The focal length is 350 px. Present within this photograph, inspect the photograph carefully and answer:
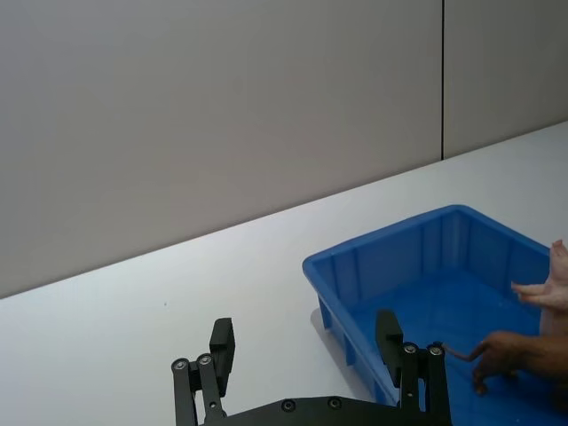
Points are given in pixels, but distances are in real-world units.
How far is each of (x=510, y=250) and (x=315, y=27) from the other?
361 millimetres

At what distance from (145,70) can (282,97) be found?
177 mm

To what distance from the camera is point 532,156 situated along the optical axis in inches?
22.14

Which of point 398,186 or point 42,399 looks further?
point 398,186

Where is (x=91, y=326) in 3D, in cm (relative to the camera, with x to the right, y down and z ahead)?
(-20.9, 12.8, 37.4)

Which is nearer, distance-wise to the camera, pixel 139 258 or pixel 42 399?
pixel 42 399

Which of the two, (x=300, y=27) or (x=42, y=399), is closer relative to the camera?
(x=42, y=399)

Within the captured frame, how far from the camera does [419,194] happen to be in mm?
518

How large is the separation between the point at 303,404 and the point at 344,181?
47.0 centimetres

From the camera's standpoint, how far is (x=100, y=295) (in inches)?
16.54

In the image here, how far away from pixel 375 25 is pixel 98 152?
411mm

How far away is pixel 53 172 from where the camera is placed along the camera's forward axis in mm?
421

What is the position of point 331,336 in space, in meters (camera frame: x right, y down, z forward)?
(0.042, 0.118, 0.320)

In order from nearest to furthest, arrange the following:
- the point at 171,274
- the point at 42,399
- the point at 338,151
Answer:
1. the point at 42,399
2. the point at 171,274
3. the point at 338,151

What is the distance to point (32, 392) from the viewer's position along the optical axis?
0.310 m

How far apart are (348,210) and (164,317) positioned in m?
0.283

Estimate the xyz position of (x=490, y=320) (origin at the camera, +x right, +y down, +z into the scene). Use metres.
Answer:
(0.174, 0.096, 0.294)

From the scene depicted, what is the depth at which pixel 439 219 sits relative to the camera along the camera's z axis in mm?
330

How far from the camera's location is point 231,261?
44.4 cm

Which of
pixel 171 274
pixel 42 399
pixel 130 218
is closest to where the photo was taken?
pixel 42 399

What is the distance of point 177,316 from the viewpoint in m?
0.370

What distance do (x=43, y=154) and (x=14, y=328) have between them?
20.0cm

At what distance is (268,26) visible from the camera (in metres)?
0.448
